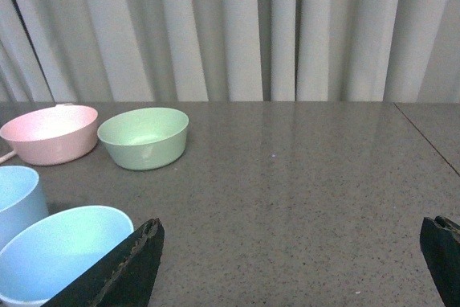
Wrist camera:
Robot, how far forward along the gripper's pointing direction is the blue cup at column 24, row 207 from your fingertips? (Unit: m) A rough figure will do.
0.11 m
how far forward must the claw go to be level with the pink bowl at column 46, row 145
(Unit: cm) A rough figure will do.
28 cm
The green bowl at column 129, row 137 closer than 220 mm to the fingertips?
Nope
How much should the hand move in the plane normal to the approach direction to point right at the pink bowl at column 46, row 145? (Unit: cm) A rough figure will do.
28 cm left / 12 cm down
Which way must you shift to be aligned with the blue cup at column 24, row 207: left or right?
Left
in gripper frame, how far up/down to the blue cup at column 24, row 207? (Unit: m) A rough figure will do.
0.09 m down
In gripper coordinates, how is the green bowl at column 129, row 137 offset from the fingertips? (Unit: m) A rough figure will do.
0.20 m left / 0.15 m down / 0.34 m forward
